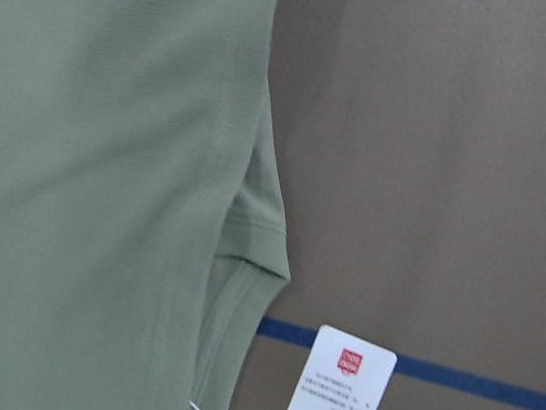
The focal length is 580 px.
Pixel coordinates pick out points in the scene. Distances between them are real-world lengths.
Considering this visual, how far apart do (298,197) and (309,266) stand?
0.036 metres

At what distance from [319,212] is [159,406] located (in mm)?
126

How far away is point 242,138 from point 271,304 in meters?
0.087

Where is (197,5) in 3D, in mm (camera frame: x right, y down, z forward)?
(-39, -102, 291)

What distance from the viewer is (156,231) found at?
0.294m

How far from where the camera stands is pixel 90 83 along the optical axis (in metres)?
0.302

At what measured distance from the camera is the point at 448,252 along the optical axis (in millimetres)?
298

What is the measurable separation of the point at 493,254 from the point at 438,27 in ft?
0.386

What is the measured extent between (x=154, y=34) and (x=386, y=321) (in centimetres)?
18.8

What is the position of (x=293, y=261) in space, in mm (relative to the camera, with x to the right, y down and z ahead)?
(10, 29, 301)

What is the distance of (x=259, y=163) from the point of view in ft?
0.976

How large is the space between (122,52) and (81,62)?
23 millimetres

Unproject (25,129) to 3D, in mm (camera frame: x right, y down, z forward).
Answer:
(-131, -40, 302)

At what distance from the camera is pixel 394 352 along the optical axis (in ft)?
0.979

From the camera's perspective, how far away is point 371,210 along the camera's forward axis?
0.299 metres

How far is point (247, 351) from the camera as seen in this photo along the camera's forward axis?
0.990ft

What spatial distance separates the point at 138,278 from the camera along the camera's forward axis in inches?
11.61

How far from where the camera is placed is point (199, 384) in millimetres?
300
